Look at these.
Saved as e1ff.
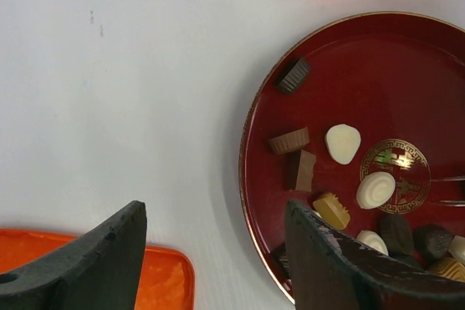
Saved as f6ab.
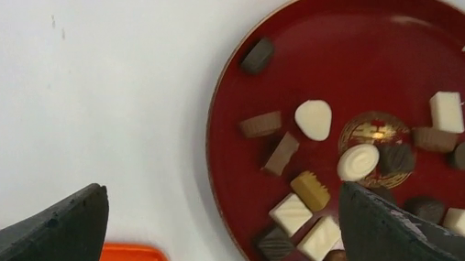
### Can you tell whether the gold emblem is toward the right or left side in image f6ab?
Right

